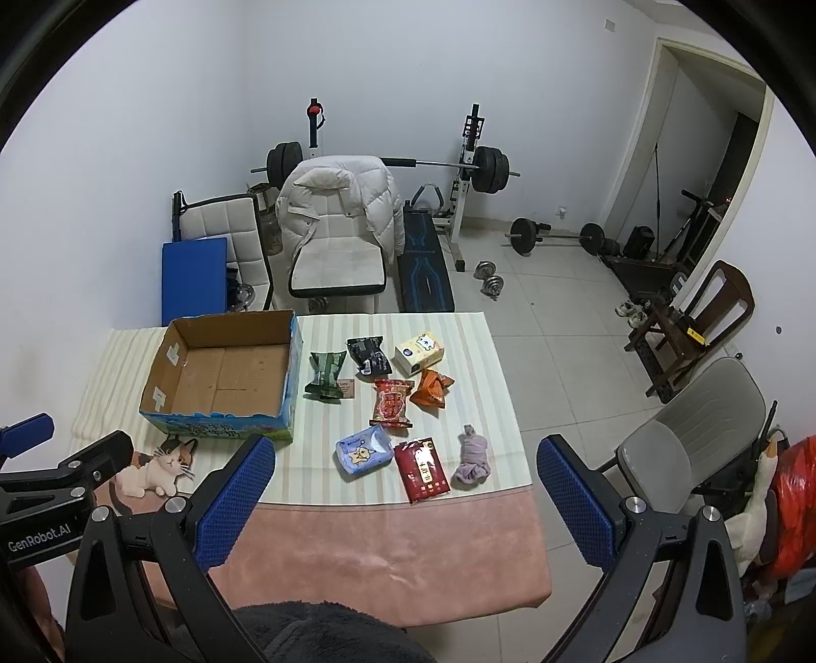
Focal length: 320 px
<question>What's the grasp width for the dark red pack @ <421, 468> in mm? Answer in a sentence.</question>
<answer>To fit around the dark red pack @ <421, 468>, the fingers should spread 73 mm.</answer>
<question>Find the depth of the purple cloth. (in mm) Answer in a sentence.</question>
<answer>The purple cloth lies at roughly 513 mm from the camera.</answer>
